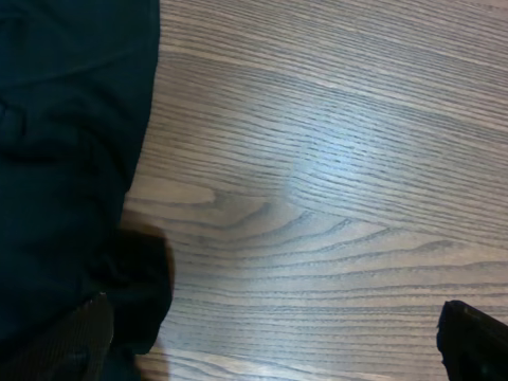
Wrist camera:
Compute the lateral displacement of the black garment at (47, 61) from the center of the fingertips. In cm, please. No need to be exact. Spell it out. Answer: Fourteen centimetres left.
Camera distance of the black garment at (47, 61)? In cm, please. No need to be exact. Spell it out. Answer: Twenty-one centimetres.
